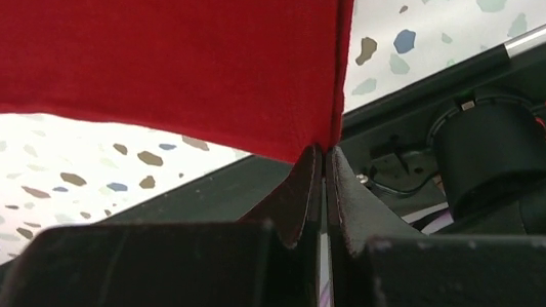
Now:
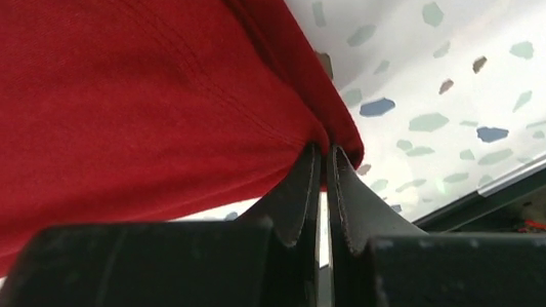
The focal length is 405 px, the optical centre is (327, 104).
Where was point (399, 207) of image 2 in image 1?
[412, 39]
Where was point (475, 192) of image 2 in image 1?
[502, 46]
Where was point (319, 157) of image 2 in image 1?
on the gripper
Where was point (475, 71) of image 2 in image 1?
out of view
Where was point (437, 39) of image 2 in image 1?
out of view
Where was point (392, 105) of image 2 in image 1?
out of view
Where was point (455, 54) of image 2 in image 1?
out of view
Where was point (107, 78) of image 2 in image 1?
out of view
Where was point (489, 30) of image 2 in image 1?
out of view
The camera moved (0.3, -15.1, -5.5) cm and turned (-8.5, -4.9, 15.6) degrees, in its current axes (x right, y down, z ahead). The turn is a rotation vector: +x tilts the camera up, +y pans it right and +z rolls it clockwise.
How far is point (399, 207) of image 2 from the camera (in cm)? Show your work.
Same point in image 1: (412, 39)
Lens distortion: small
Without the rotation = (412, 39) rotated by (8.5, 4.9, -15.6) degrees = (422, -53)
Disparity in y = -53 - 207 = -260 px
Pixels from centre = -53 - 104 = -157 px
Depth = (focal length · move down - pixels from centre · move ahead) / disparity = (405 · (-15.1) - (-157) · (-5.5)) / (-260) = (-6115.5 - 863.5) / (-260) = -6979 / (-260) = 26.8 cm
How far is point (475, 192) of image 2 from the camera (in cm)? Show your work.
Same point in image 1: (502, 46)
Lens distortion: small
Without the rotation = (502, 46) rotated by (8.5, 4.9, -15.6) degrees = (520, -75)
Disparity in y = -75 - 192 = -267 px
Pixels from centre = -75 - 104 = -179 px
Depth = (focal length · move down - pixels from centre · move ahead) / disparity = (405 · (-15.1) - (-179) · (-5.5)) / (-267) = (-6115.5 - 984.5) / (-267) = -7100 / (-267) = 26.6 cm
